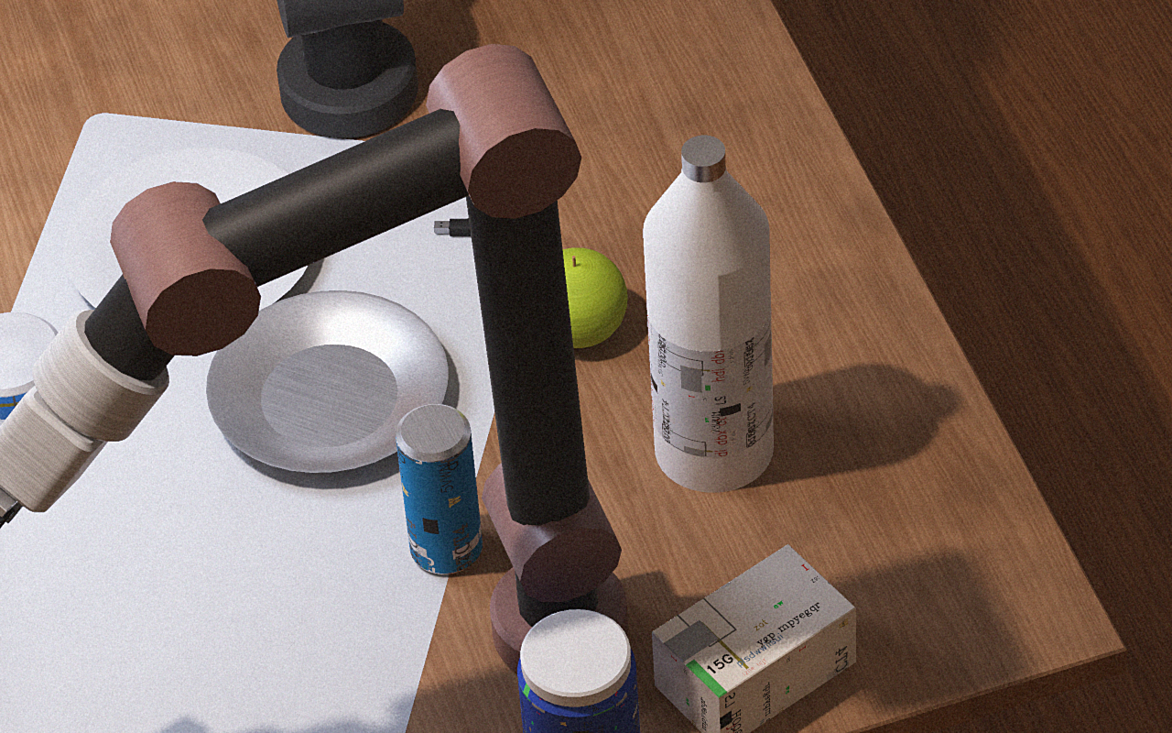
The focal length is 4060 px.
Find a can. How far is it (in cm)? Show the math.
Pixel: (439, 488)
Edges: (403, 493), (476, 484)
Size in the image = √((476 − 403)² + (493 − 484)²) = 74 px
Actual size ≈ 5.2 cm
Distance = focal length × actual size / size in the image = 4060 × 5.2 / 74 = 285.3 cm
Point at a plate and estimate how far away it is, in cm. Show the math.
Pixel: (325, 380)
Edges: (207, 381), (447, 381)
Size in the image = 447 − 207 = 240 px
Actual size ≈ 18.0 cm
Distance = focal length × actual size / size in the image = 4060 × 18.0 / 240 = 304.5 cm
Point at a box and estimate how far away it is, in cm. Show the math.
Pixel: (754, 645)
Edges: (670, 701), (839, 592)
Size in the image = √((839 − 670)² + (701 − 592)²) = 201 px
Actual size ≈ 14.0 cm
Distance = focal length × actual size / size in the image = 4060 × 14.0 / 201 = 282.8 cm
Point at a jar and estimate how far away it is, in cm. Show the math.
Pixel: (578, 676)
Edges: (517, 671), (635, 671)
Size in the image = 635 − 517 = 118 px
Actual size ≈ 7.9 cm
Distance = focal length × actual size / size in the image = 4060 × 7.9 / 118 = 271.8 cm
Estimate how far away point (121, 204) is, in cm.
318.1
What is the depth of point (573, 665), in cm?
271.3
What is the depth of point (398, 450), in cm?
285.0
